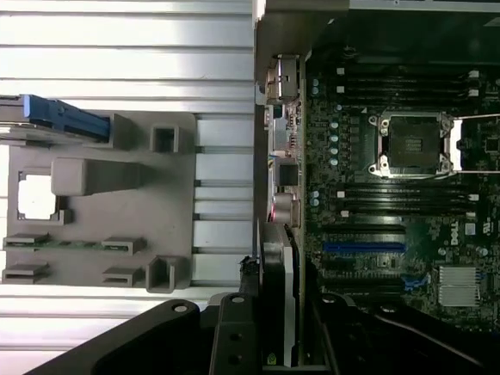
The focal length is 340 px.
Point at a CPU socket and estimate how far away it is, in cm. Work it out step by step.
Pixel: (412, 138)
Edge pixels: (377, 145), (447, 145)
Apparent size = 447 - 377 = 70 px
Actual size ≈ 7.9 cm
Depth = focal length · actual size / apparent size = 340 · 7.9 / 70 = 38.4 cm
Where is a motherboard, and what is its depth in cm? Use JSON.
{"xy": [420, 166], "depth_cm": 37.9}
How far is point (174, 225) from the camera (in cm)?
39.5
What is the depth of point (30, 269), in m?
0.373
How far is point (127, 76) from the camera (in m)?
0.400
